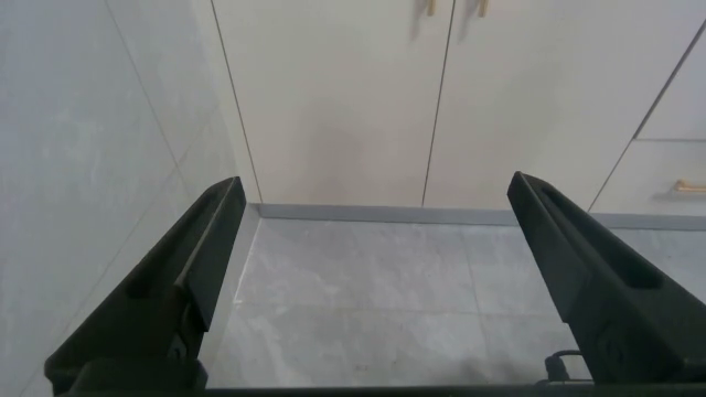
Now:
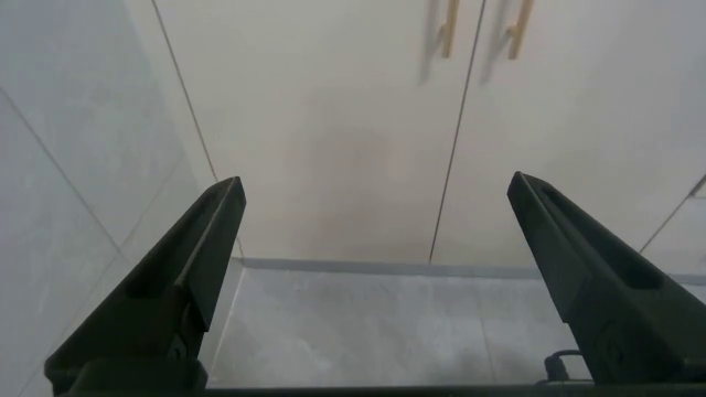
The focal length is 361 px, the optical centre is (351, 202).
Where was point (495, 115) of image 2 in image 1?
[471, 66]
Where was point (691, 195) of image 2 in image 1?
[634, 138]
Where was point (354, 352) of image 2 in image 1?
[358, 282]
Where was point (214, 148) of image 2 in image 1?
[244, 98]
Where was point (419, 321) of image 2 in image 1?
[414, 259]
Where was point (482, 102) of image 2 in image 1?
[460, 55]
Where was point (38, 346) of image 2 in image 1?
[126, 223]
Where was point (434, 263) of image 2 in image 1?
[426, 206]
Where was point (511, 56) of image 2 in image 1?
[480, 16]
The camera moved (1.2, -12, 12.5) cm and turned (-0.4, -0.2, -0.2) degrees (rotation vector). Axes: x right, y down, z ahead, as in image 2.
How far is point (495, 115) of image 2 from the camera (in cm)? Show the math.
Match in image 1: (471, 66)
Lens distortion: small
With the camera's turn undone = (471, 66) rotated by (0.4, 0.2, 0.2) degrees = (473, 63)
Disparity in y = 63 - 115 = -52 px
Pixels from centre = 63 - 202 = -139 px
Depth = (focal length × move down - pixels from centre × move ahead) / disparity = (361 × (-12) - (-139) × 12.5) / (-52) = (-4332 - (-1737.5)) / (-52) = -2594.5 / (-52) = 49.9 cm
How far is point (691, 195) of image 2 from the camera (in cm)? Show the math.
Match in image 1: (634, 138)
Lens distortion: small
With the camera's turn undone = (634, 138) rotated by (0.4, 0.2, 0.2) degrees = (637, 136)
Disparity in y = 136 - 195 = -59 px
Pixels from centre = 136 - 202 = -66 px
Depth = (focal length × move down - pixels from centre × move ahead) / disparity = (361 × (-12) - (-66) × 12.5) / (-59) = (-4332 - (-825)) / (-59) = -3507 / (-59) = 59.4 cm
